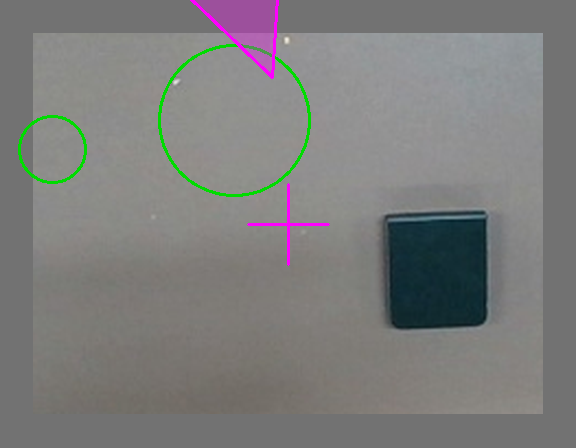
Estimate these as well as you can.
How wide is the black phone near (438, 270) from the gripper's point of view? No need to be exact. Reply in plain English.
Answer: Side to side, the width of the black phone near (438, 270) is about 0.07 m.
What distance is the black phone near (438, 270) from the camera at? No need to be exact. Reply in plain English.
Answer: From the viewpoint of this photo, the black phone near (438, 270) is 0.61 m away.
